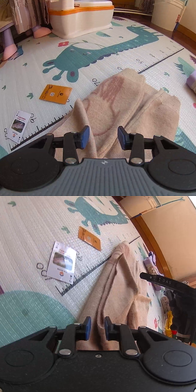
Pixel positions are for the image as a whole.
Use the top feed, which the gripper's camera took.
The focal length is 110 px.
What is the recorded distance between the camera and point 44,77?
0.339 m

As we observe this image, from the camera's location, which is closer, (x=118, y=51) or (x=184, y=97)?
(x=184, y=97)

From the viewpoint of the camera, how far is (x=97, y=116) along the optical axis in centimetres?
23.1

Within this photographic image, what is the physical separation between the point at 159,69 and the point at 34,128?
18.13 inches

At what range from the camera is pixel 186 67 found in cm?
40.8

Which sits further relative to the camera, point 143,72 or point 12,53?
point 12,53

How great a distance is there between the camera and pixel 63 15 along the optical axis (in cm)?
41.0

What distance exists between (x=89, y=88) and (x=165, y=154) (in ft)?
0.883

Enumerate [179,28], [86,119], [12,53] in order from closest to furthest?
[86,119] < [12,53] < [179,28]

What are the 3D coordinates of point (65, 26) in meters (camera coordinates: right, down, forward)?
(-0.167, -0.360, 0.466)

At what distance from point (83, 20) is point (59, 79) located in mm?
388

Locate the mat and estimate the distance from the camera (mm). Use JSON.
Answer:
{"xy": [120, 49], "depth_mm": 443}

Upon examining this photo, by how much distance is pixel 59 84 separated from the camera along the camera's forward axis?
31.9cm

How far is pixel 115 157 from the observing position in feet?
0.574

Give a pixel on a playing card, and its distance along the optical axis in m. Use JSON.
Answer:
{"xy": [18, 125], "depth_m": 0.235}

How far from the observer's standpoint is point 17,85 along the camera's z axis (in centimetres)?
32.1

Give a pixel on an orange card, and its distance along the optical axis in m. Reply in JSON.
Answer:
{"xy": [55, 94], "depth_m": 0.294}

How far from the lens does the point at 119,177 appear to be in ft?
0.136

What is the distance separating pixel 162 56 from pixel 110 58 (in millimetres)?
261

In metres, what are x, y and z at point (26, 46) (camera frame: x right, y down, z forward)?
(-0.425, -0.309, 0.514)
